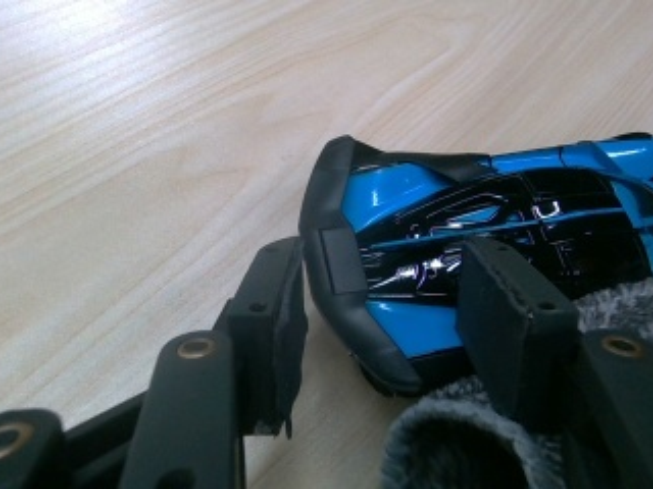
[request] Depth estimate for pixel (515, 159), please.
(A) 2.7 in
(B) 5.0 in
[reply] B
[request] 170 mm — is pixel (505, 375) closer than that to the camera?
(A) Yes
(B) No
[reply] A
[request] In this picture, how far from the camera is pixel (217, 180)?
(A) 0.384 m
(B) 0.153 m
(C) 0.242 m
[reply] B
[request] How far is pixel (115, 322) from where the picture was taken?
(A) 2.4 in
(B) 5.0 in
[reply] B
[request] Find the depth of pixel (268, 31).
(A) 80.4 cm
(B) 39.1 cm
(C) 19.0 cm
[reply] C
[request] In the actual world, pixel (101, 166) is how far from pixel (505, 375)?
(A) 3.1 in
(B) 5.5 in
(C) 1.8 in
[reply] B
